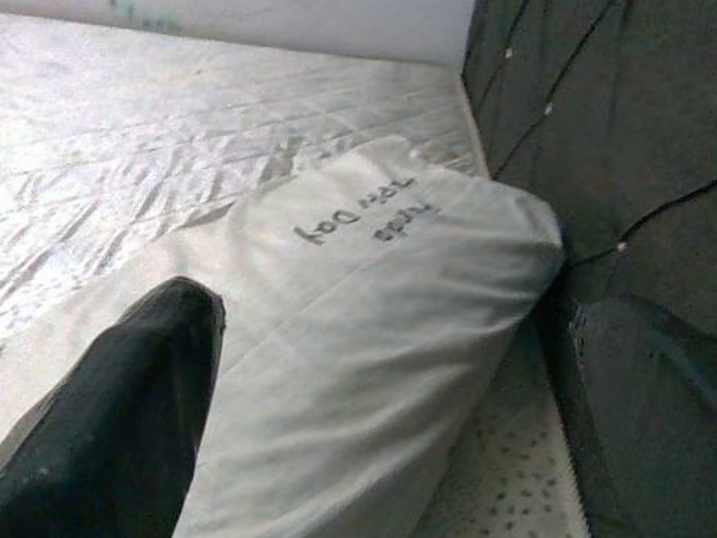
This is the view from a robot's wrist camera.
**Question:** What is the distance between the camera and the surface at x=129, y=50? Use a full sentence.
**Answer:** The surface at x=129, y=50 is at a depth of 1.215 meters.

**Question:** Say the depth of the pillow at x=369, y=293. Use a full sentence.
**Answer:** The camera is separated from the pillow at x=369, y=293 by 0.414 meters.

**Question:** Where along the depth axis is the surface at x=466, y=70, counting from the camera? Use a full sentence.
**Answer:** The camera sees the surface at x=466, y=70 at a depth of 1.239 meters.

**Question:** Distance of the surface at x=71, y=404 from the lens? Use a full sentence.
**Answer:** Measured from the camera, the surface at x=71, y=404 is 0.062 meters away.

